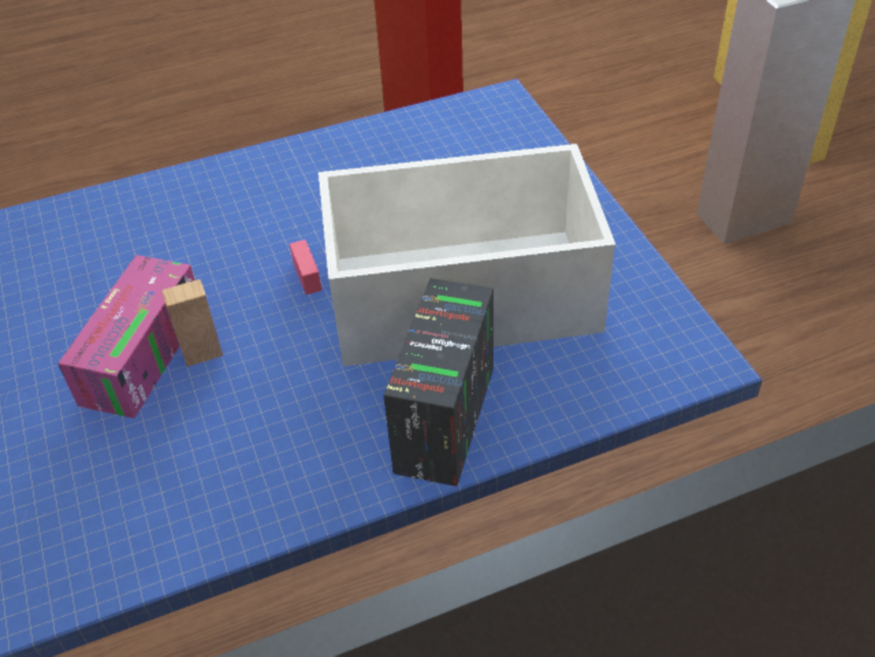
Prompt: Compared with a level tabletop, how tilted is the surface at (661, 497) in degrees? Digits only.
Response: 0

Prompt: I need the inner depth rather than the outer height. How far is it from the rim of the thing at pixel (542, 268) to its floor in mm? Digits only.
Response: 117

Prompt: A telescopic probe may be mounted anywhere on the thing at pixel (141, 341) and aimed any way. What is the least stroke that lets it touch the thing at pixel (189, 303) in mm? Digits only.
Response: 5

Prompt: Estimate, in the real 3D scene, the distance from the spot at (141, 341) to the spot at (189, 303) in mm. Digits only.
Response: 59

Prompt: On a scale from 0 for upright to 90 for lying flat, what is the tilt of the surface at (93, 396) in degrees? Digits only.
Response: 0

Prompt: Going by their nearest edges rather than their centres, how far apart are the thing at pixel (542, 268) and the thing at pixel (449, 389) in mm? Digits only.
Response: 6

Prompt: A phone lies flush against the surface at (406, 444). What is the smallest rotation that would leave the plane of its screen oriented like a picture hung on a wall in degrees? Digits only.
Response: 0

